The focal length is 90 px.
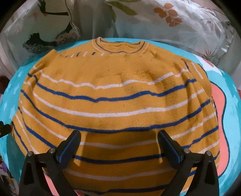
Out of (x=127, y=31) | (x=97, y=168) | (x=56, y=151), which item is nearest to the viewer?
(x=56, y=151)

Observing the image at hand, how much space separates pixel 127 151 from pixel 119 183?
4.0 centimetres

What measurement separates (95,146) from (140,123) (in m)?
0.057

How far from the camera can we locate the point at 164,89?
110 mm

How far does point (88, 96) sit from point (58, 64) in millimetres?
110

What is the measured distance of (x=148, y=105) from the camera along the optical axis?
107 millimetres

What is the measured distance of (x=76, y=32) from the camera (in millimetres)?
241

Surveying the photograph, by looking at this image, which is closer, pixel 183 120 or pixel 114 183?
pixel 114 183

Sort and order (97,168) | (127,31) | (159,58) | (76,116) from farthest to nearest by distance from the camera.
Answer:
1. (127,31)
2. (159,58)
3. (76,116)
4. (97,168)

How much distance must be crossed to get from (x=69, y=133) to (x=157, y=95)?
12.3 cm

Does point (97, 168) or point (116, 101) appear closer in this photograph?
point (97, 168)

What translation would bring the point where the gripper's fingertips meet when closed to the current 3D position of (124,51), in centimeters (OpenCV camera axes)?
(1.0, -15.1, 5.2)

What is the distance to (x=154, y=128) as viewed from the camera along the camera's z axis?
3.86 inches

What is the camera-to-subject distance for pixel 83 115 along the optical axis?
0.105m

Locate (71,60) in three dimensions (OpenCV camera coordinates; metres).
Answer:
(-0.092, -0.084, 0.148)

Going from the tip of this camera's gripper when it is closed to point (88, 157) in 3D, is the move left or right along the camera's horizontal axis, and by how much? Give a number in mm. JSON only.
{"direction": "left", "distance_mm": 35}

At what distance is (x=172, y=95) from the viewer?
105 millimetres

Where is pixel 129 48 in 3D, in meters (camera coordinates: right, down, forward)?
(0.025, -0.132, 0.193)

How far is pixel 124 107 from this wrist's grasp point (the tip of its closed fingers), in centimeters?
3.8

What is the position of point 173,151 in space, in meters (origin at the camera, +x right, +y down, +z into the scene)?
(0.049, 0.042, 0.064)

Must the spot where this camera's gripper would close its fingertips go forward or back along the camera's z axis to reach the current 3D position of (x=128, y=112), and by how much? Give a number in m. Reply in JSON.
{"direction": "back", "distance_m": 0.023}

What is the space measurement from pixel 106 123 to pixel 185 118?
99 mm

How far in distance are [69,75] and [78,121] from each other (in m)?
0.074

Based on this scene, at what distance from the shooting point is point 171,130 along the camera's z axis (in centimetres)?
9.5

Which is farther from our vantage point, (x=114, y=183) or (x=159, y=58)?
(x=159, y=58)

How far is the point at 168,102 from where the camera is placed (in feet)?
0.343

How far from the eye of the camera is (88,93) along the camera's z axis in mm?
115
